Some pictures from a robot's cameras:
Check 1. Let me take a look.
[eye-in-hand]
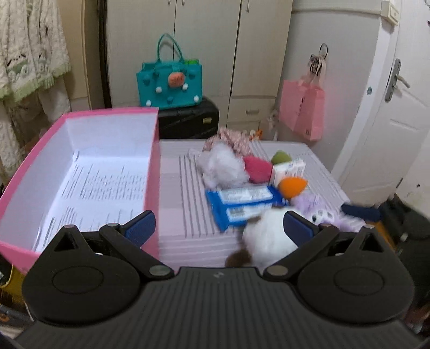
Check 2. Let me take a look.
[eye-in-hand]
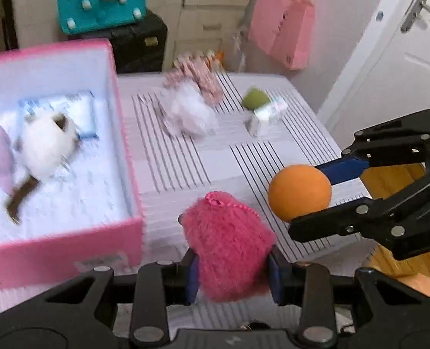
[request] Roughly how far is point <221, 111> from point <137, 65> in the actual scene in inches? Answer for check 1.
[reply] about 23.3 in
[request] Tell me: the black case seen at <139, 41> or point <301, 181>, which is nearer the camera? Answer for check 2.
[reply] point <301, 181>
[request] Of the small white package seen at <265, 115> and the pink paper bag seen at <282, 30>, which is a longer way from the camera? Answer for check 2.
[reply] the pink paper bag
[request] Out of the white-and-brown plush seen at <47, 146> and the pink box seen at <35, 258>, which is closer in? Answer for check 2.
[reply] the pink box
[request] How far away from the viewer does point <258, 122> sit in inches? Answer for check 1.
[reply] about 54.6 in
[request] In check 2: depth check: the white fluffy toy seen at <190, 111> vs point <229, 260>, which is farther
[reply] the white fluffy toy seen at <190, 111>
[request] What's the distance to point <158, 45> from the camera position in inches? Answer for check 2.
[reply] about 38.5 in
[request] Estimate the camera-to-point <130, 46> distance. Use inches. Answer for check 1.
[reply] about 32.0 in
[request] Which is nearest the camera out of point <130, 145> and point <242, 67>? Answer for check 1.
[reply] point <130, 145>
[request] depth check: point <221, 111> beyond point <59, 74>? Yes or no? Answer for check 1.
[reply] yes
